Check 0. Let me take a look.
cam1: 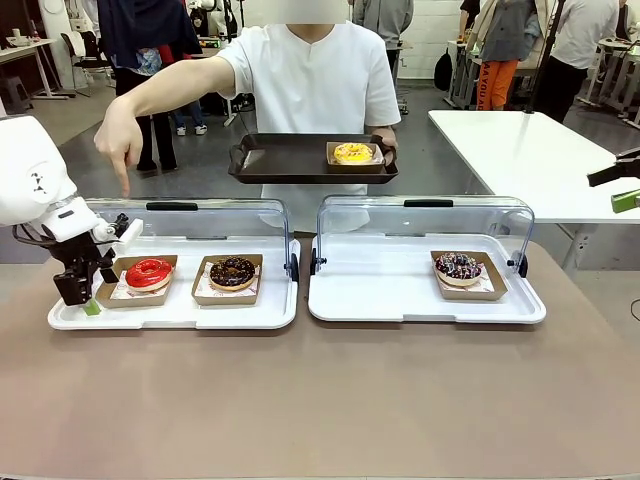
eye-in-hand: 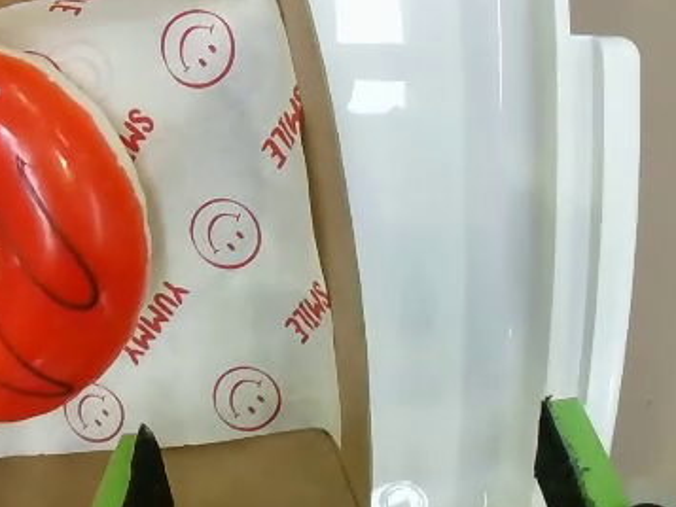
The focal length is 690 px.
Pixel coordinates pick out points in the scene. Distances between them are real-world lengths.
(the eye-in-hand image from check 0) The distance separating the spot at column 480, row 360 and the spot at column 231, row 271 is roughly 6.8cm.
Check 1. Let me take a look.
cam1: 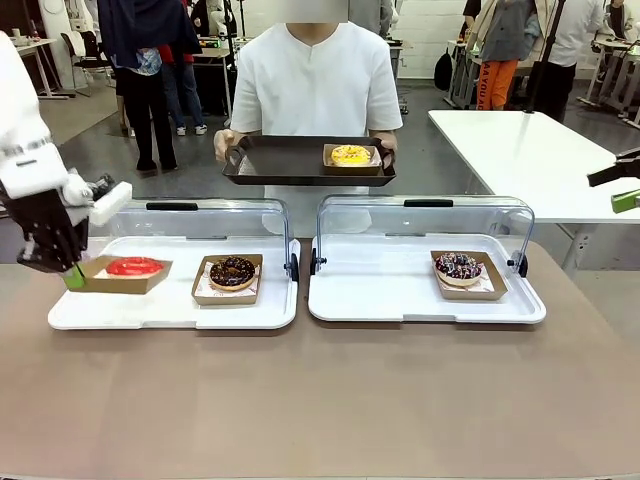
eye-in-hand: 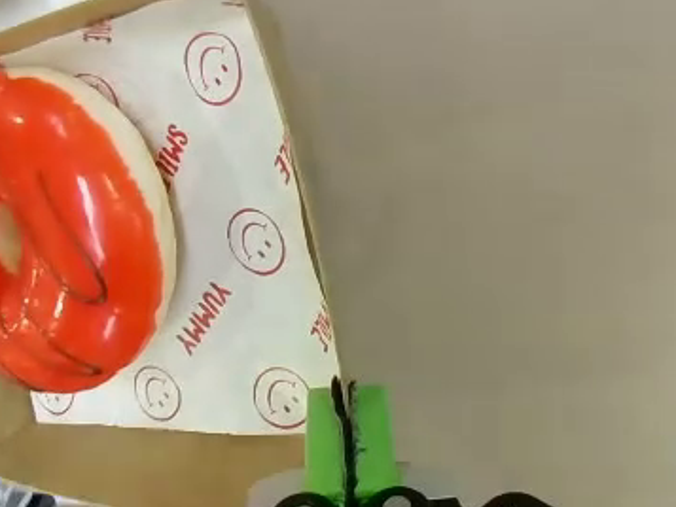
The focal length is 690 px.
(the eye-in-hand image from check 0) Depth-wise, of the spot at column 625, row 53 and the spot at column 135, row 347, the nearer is the spot at column 625, row 53.
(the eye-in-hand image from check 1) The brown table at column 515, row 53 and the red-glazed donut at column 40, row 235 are 21.6cm apart.
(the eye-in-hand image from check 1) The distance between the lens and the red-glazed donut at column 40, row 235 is 15.3cm.
